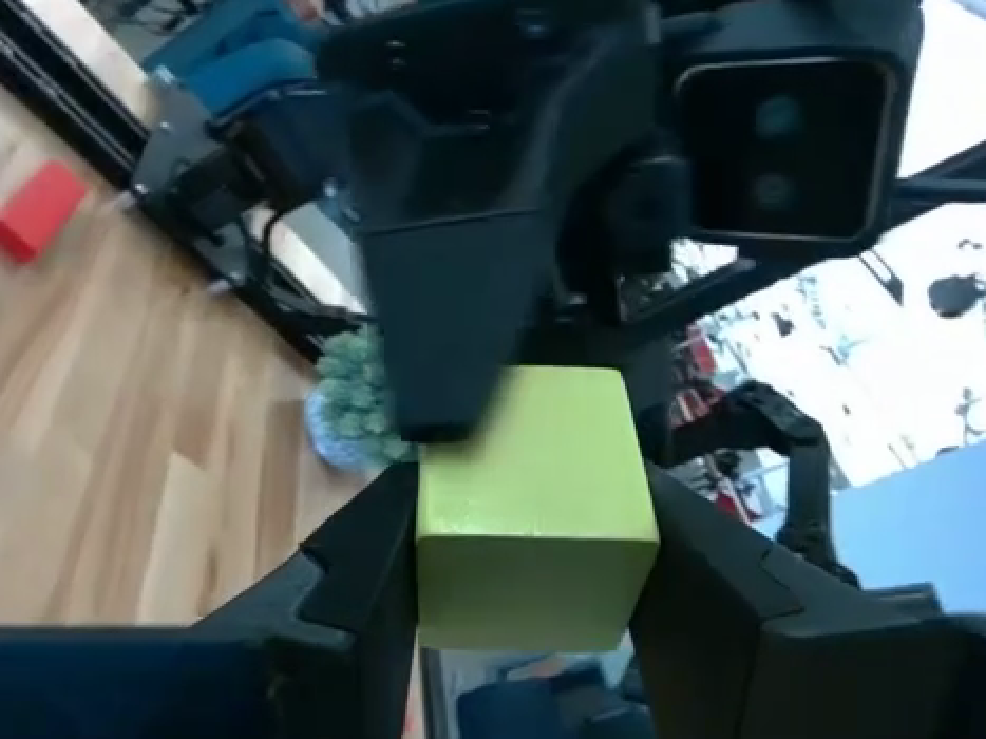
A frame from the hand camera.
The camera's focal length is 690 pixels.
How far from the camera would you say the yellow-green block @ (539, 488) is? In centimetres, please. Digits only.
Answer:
8
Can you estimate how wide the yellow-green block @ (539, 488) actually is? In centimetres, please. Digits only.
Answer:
3
